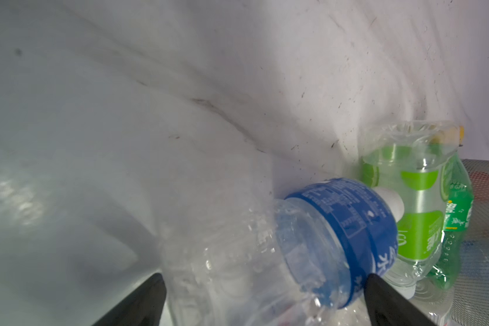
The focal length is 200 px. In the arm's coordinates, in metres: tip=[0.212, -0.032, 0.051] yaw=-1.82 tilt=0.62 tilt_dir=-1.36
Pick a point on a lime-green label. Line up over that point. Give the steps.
Lime-green label: pixel (421, 226)
Going straight down, the gripper lands at: (230, 246)
Offset right in the picture ≈ 0.129 m
Offset up in the picture ≈ 0.002 m
Picture right, in the arm's axes = (cos(yaw), sin(yaw)) = (cos(-1.82), sin(-1.82)) = (-0.247, -0.969)
Picture up, in the arm's axes = (-sin(yaw), cos(yaw)) = (0.969, -0.247)
Move = offset right · picture right + offset up · picture up = 0.129 · (-0.247, -0.969) + 0.002 · (0.969, -0.247) = (-0.030, -0.125) m
Goal = tip + move = (0.212, -0.032) + (-0.030, -0.125) = (0.182, -0.157) m
Length of the move = √((-0.030)² + (-0.125)²) = 0.129 m
Lined up before the move (within 0.02 m)? 0.129 ≥ 0.02, so no
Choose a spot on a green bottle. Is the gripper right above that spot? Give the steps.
Green bottle: pixel (444, 274)
Going straight down, the gripper lands at: (230, 246)
Offset right in the picture ≈ 0.218 m
Offset up in the picture ≈ -0.074 m
Picture right, in the arm's axes = (cos(yaw), sin(yaw)) = (cos(-1.82), sin(-1.82)) = (-0.247, -0.969)
Picture up, in the arm's axes = (-sin(yaw), cos(yaw)) = (0.969, -0.247)
Move = offset right · picture right + offset up · picture up = 0.218 · (-0.247, -0.969) + (-0.074) · (0.969, -0.247) = (-0.126, -0.193) m
Goal = tip + move = (0.212, -0.032) + (-0.126, -0.193) = (0.086, -0.225) m
Length of the move = √((-0.126)² + (-0.193)²) = 0.230 m
Lined up (within 0.02 m)? 0.230 ≥ 0.02, so no
